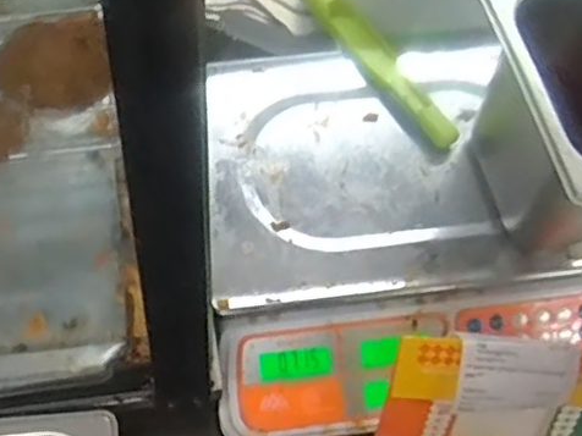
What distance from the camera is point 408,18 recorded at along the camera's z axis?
709 millimetres

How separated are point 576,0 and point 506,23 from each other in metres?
0.08

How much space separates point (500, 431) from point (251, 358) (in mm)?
191

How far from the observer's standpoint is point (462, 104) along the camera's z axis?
2.227 ft

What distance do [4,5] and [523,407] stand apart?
1.736 feet

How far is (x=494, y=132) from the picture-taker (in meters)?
0.62

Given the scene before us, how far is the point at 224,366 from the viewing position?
575 millimetres

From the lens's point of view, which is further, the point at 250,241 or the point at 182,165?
the point at 250,241

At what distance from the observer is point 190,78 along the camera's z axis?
323 millimetres

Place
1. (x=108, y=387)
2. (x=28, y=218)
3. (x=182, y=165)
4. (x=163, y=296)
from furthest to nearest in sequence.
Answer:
(x=28, y=218), (x=108, y=387), (x=163, y=296), (x=182, y=165)

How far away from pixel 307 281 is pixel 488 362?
141 mm

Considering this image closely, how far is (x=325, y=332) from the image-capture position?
58.8 centimetres

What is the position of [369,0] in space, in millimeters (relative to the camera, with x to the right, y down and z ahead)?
(68, -192, 704)

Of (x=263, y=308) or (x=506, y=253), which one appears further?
(x=506, y=253)

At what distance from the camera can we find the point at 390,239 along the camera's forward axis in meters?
0.61

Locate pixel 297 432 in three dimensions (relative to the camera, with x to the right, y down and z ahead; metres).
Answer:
(0.005, 0.168, 0.592)

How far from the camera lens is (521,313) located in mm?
626

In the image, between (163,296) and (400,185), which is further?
(400,185)

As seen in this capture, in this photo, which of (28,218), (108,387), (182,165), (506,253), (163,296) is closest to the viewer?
(182,165)

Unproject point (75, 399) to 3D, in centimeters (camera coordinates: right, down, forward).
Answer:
(-14.4, 12.2, 49.4)

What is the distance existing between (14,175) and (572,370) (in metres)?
0.42

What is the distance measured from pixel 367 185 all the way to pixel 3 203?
287mm

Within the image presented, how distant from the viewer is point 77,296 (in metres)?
0.56
